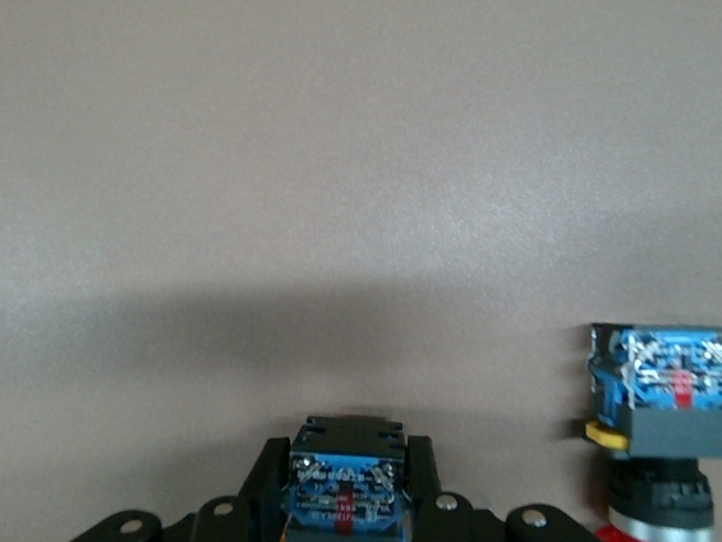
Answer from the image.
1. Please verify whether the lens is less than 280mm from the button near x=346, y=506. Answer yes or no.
Yes
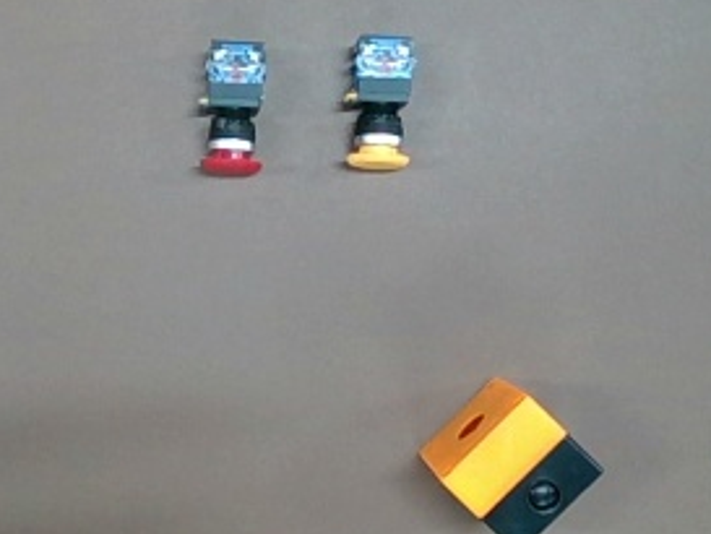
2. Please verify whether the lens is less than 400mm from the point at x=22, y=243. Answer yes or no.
No
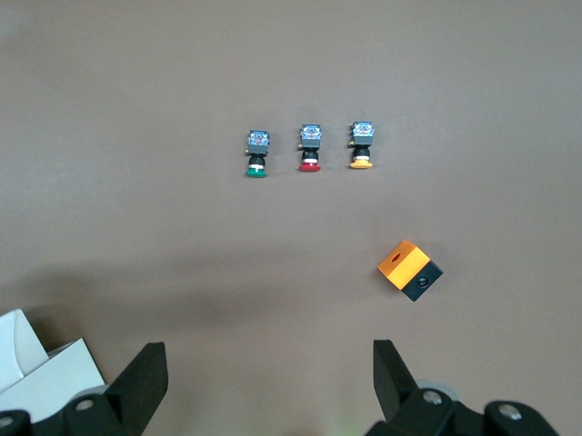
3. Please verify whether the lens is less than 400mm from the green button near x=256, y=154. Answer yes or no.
No
